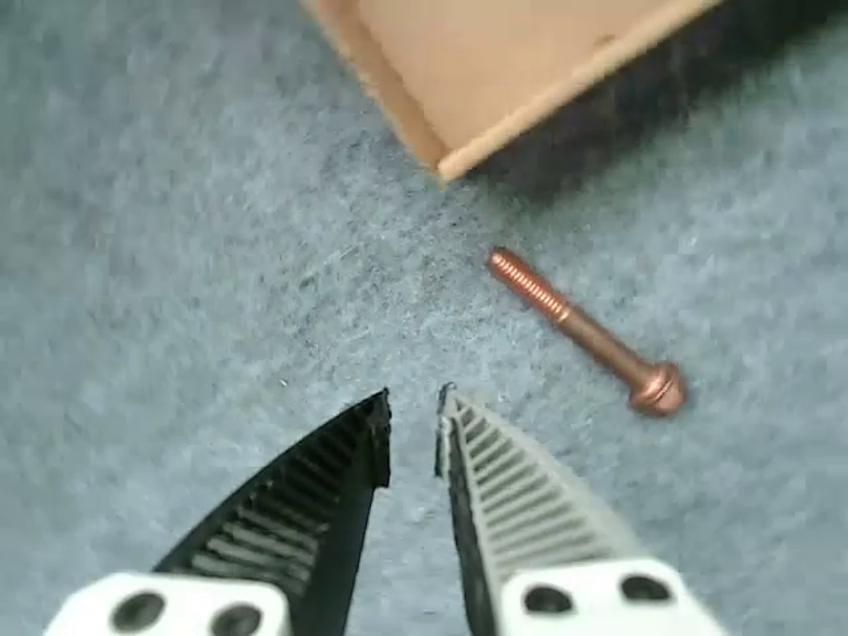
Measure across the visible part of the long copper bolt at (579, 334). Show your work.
Actual size ≈ 7.2 cm
Endpoints: (498, 278), (681, 405)
Size in the image = √((681 − 498)² + (405 − 278)²) = 223 px
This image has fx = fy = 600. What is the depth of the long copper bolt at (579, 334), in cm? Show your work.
Distance = focal length × actual size ÷ size in the image = 600 × 7.2 ÷ 223 = 19.4 cm
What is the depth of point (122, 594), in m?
0.073
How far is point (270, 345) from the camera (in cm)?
21.4
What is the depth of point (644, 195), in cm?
18.1
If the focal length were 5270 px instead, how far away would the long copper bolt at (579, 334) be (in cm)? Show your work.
Distance = focal length × actual size ÷ size in the image = 5270 × 7.2 ÷ 223 = 170.2 cm
